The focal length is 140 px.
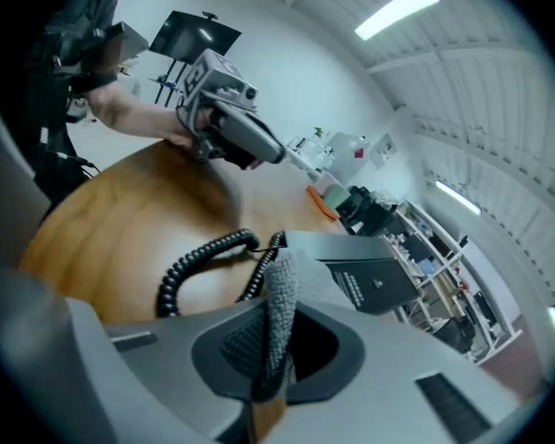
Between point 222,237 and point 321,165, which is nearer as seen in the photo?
point 222,237

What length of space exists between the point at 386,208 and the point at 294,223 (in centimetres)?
168.0

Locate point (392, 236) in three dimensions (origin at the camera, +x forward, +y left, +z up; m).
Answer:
(2.220, -2.191, -0.266)

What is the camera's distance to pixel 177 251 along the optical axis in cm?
10.9

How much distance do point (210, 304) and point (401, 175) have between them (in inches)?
151.32

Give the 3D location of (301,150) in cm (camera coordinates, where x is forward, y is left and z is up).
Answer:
(163.4, -29.8, 88.8)

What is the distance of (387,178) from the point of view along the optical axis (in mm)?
2511

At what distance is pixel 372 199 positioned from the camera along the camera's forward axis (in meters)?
1.615

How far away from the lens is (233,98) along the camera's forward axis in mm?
155

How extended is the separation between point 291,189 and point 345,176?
7.254ft

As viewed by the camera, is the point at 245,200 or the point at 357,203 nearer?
the point at 245,200

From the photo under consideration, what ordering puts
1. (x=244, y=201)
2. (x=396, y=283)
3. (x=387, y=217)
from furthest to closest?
(x=387, y=217) → (x=244, y=201) → (x=396, y=283)

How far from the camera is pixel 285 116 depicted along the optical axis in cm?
199.1

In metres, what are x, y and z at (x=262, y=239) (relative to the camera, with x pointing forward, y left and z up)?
(0.192, 0.021, -0.024)

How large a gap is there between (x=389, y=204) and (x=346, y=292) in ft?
5.777

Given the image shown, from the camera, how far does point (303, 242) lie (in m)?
0.172

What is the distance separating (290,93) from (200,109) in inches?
98.64

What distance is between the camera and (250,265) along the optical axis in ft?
0.481

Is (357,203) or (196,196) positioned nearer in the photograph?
(196,196)

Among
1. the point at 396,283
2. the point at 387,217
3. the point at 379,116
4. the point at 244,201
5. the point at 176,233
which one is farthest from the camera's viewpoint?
the point at 379,116

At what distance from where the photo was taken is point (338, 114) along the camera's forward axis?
1.925 m

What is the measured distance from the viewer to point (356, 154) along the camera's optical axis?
6.456 feet

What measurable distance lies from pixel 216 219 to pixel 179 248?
0.201ft
